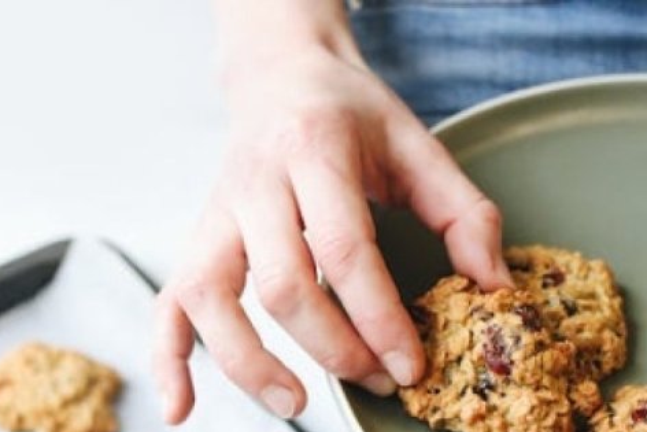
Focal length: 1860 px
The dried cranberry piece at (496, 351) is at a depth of 21.7 in.
